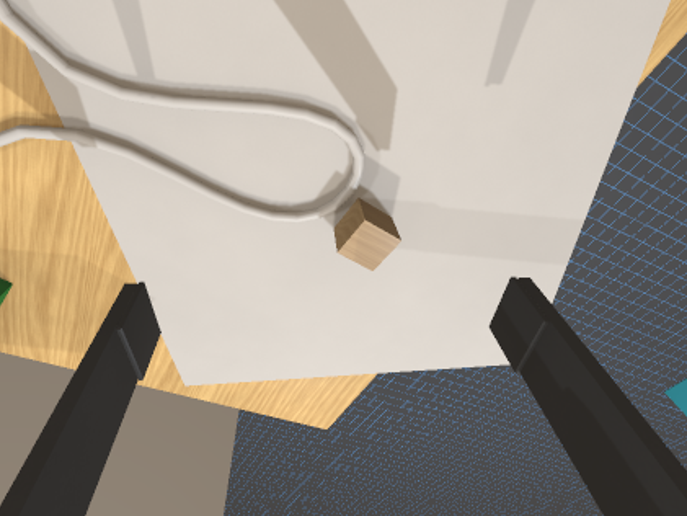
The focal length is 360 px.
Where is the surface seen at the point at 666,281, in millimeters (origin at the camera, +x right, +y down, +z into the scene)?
(1105, 66, 1422)

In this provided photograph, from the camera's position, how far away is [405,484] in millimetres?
2288

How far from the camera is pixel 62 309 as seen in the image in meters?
0.180

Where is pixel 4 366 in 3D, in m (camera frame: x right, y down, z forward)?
(-0.476, 0.148, 0.454)

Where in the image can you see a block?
(366, 235)

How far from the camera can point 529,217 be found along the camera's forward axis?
6.95 inches

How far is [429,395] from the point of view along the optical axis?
1742mm

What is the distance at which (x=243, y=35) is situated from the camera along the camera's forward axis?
11.5 cm

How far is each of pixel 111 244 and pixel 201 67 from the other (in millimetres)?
96

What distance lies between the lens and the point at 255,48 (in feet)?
0.386

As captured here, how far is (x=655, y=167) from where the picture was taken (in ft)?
3.690

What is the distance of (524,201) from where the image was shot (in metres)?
0.171
